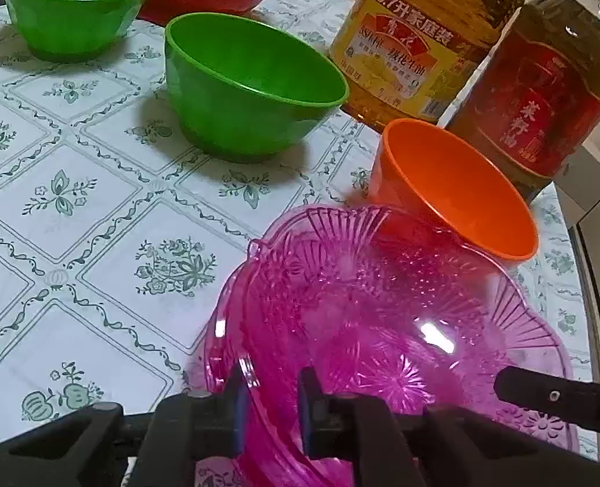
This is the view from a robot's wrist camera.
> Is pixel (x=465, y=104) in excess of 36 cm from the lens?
Yep
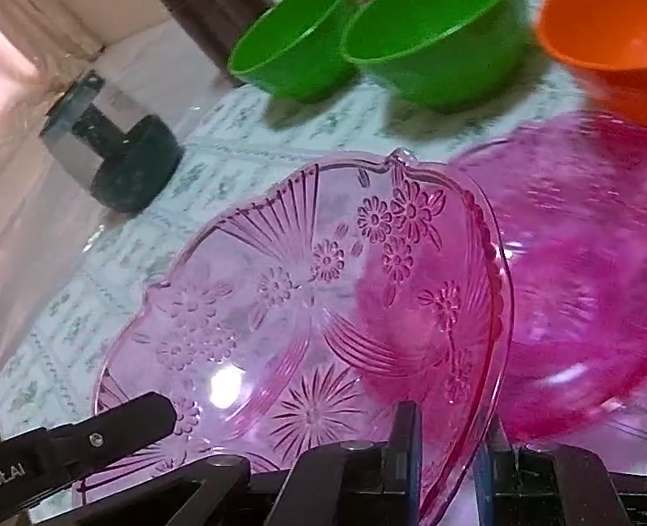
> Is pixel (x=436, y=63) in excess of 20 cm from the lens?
Yep
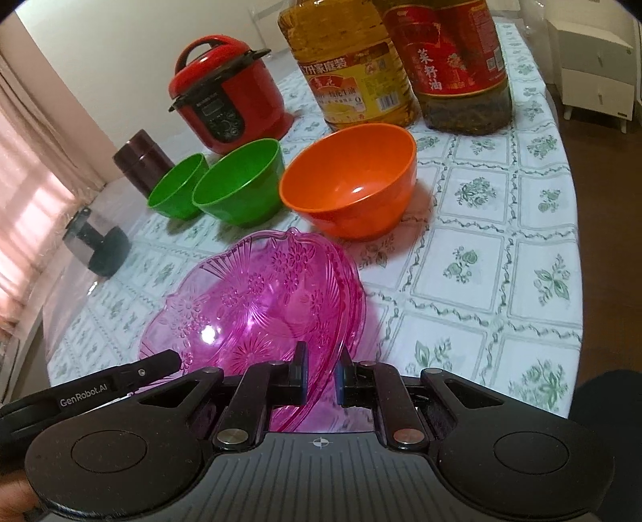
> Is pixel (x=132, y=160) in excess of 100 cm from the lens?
Nope
